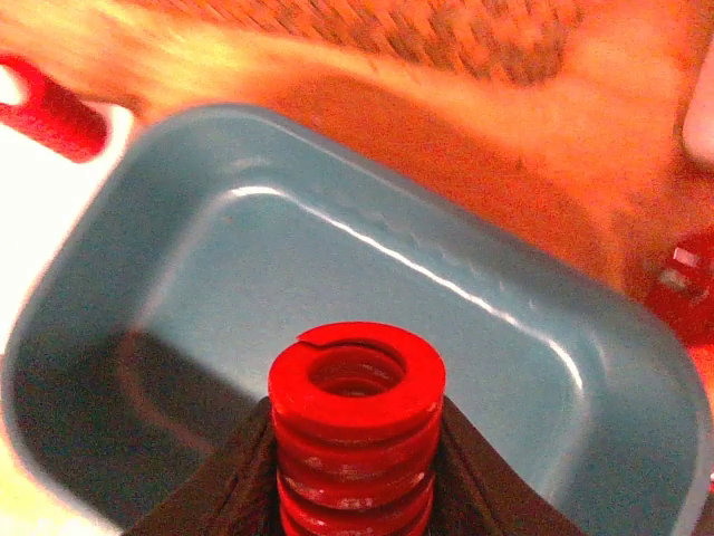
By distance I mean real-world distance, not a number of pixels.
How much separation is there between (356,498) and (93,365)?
18.3cm

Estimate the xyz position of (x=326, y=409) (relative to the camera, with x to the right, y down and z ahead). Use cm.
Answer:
(-0.4, 2.3, 6.9)

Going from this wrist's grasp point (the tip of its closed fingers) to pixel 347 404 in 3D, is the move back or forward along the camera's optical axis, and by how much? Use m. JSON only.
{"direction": "back", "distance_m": 0.025}

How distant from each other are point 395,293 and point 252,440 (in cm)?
15.3

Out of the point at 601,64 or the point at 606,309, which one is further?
the point at 601,64

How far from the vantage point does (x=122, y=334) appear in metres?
0.217

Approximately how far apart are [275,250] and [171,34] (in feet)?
0.474

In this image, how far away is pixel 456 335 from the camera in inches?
8.42

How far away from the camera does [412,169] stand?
0.230m

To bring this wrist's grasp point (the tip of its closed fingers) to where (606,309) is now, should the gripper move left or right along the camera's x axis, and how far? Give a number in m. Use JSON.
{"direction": "right", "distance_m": 0.094}

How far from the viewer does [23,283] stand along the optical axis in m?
0.220

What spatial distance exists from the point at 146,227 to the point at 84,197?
51 millimetres

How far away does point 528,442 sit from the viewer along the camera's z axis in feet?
0.675

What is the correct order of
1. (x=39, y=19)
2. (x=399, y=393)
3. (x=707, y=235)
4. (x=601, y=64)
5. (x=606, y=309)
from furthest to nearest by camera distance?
1. (x=39, y=19)
2. (x=601, y=64)
3. (x=707, y=235)
4. (x=606, y=309)
5. (x=399, y=393)

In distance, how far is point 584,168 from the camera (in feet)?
0.737

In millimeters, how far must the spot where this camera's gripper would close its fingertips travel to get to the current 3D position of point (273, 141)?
123

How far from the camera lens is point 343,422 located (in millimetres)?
67

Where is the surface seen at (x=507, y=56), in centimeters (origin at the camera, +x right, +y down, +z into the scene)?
(7.0, -9.5, 19.6)

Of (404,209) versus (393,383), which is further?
(404,209)

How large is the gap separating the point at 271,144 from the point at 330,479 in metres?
0.145

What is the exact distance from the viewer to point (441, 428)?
7.6 cm

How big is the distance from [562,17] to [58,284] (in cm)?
22.7

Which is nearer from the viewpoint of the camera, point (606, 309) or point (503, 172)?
point (606, 309)

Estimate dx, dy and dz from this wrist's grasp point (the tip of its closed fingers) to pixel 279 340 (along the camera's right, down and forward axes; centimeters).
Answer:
(-3.8, 0.4, 12.3)

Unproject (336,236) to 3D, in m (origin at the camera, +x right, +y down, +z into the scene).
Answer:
(-0.009, -0.015, 0.223)

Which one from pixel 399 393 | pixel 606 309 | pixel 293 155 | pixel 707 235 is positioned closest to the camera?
pixel 399 393

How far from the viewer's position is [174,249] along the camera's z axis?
8.82 inches
